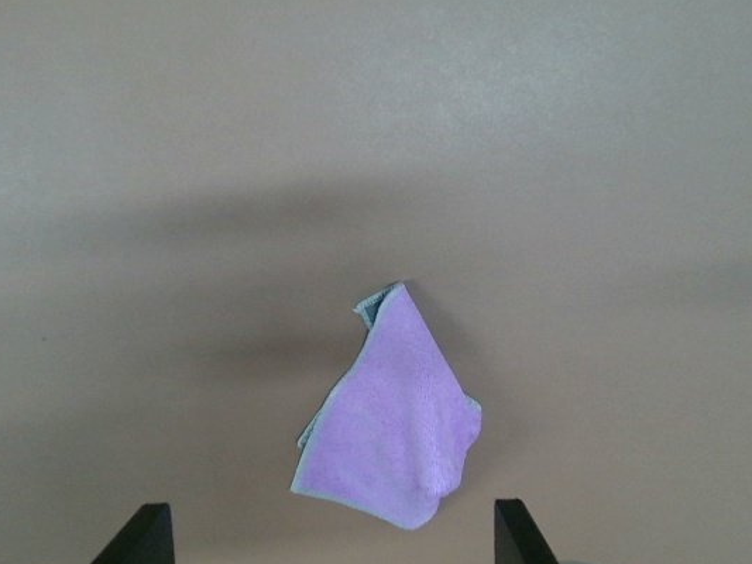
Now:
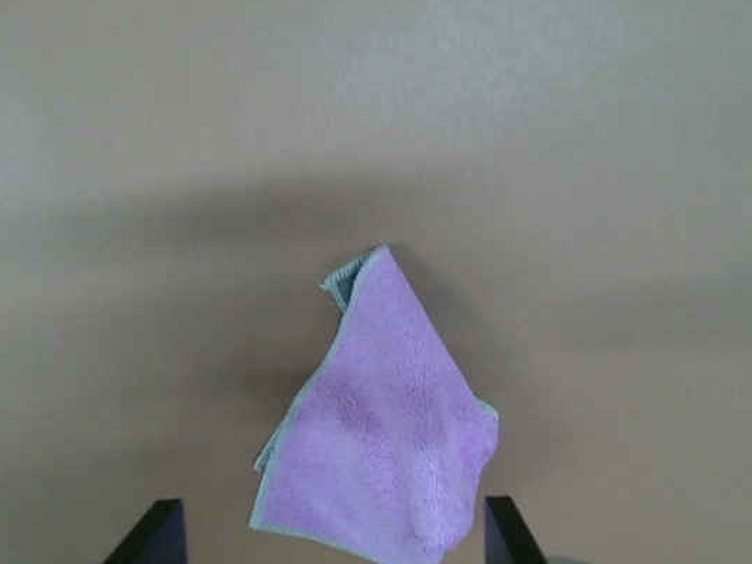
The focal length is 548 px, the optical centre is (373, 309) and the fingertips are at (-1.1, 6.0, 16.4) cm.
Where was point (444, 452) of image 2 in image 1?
[441, 430]
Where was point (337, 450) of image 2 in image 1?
[362, 431]
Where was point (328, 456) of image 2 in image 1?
[354, 436]
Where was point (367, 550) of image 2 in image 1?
[381, 510]
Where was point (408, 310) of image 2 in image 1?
[417, 330]
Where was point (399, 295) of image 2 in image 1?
[412, 319]
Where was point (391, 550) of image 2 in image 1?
[400, 506]
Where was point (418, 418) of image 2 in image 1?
[423, 406]
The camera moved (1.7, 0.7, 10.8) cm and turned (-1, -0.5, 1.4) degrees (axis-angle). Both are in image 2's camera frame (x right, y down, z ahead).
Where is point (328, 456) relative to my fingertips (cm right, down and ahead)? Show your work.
Same point in image 1: (354, 436)
Lens distortion: small
Without the rotation = (354, 436) rotated by (1, 0.5, -1.4) degrees = (362, 426)
Disparity in x = 362 - 328 = 34 px
Pixels from centre = 362 - 373 = -11 px
Depth = (focal length * move right - pixels from centre * move ahead) / disparity = (548 * 1.7 - (-11) * 10.8) / 34 = (931.6 - (-118.8)) / 34 = 1050.4 / 34 = 30.9 cm
Right of the camera = (x - centre x) * depth / focal length = (328 - 373) * 30.9 / 548 = -2.5 cm
Down from the camera = (y - centre y) * depth / focal length = (456 - 309) * 30.9 / 548 = 8.3 cm
Offset = (right, down, depth) - fingertips = (-2.5, 8.3, 30.9) - (-1.1, 6.0, 16.4) = (-1.4, 2.3, 14.5) cm
Between the fingers? no
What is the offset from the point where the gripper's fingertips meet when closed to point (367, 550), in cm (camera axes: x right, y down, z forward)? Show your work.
Same point in image 1: (381, 510)
Lens distortion: small
Without the rotation = (381, 510) rotated by (1, 0.5, -1.4) degrees = (390, 499)
Disparity in y = 499 - 550 = -51 px
Pixels from centre = 499 - 309 = 190 px
Depth = (focal length * move down - pixels from centre * move ahead) / disparity = (548 * 0.7 - 190 * 10.8) / (-51) = (383.6 - 2052) / (-51) = -1668.4 / (-51) = 32.7 cm
Right of the camera = (x - centre x) * depth / focal length = (367 - 373) * 32.7 / 548 = -0.4 cm
Down from the camera = (y - centre y) * depth / focal length = (550 - 309) * 32.7 / 548 = 14.4 cm
Offset = (right, down, depth) - fingertips = (-0.4, 14.4, 32.7) - (-1.1, 6.0, 16.4) = (0.7, 8.4, 16.3) cm
Between the fingers? no
